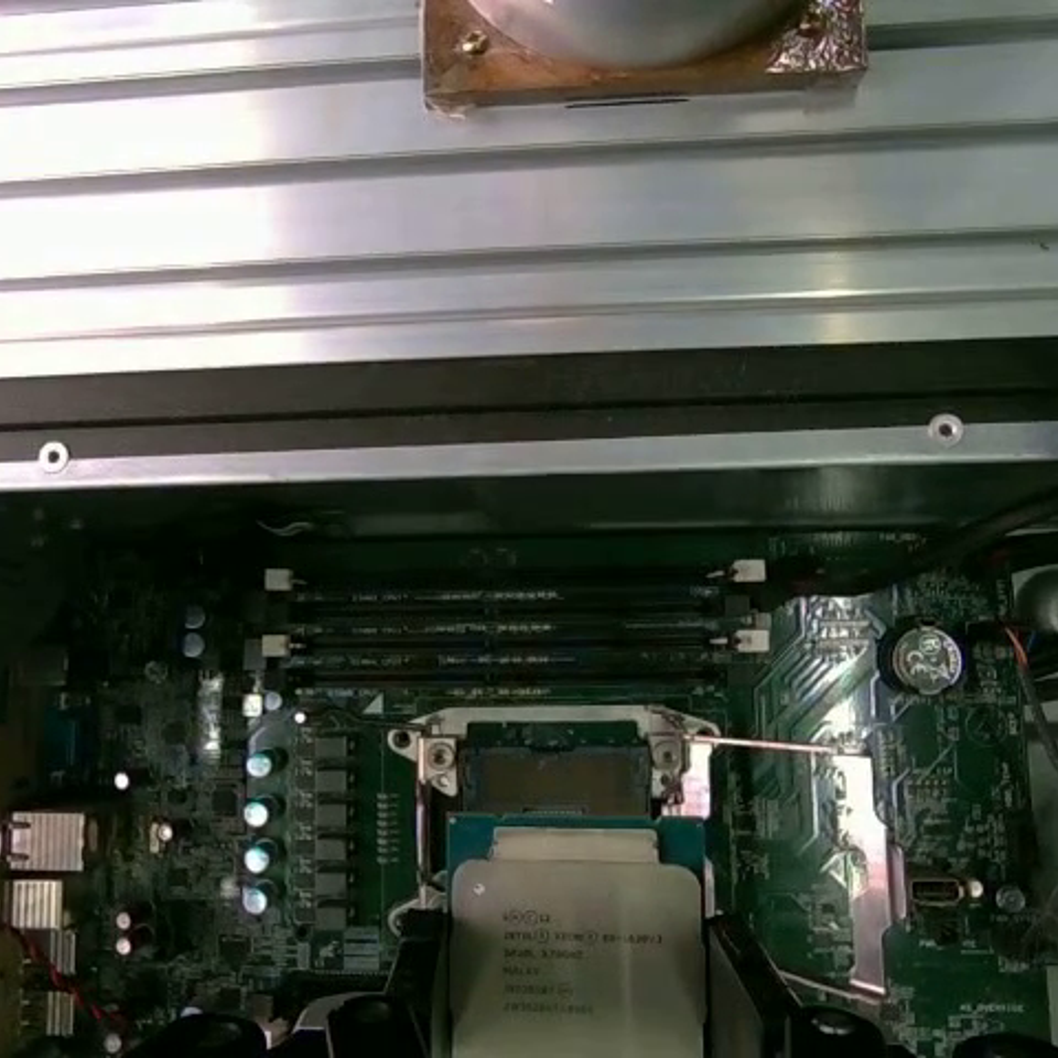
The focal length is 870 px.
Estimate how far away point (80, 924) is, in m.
0.265
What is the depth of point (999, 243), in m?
0.303
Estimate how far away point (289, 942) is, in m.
0.270
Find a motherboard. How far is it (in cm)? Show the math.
Pixel: (274, 728)
Edge pixels: (67, 795), (1028, 795)
Apparent size = 1028 - 67 = 961 px
Actual size ≈ 29.4 cm
Depth = focal length * actual size / apparent size = 870 * 29.4 / 961 = 26.6 cm
